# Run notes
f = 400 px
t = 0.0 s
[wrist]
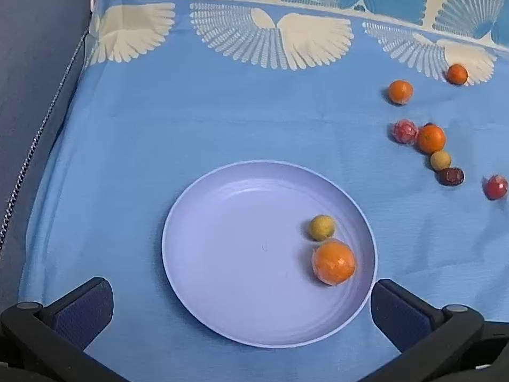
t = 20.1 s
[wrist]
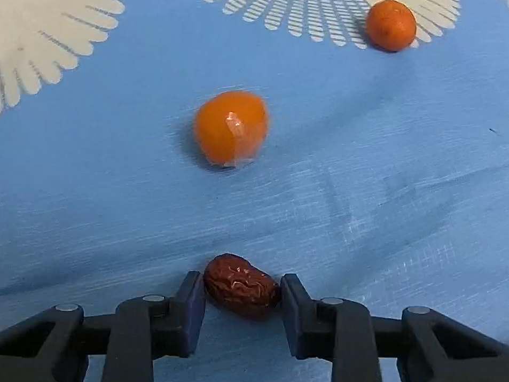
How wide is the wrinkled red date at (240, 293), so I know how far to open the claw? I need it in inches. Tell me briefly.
The wrinkled red date at (240, 293): about 0.8in.
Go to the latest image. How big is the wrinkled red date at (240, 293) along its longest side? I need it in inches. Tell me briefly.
1.2in, roughly.
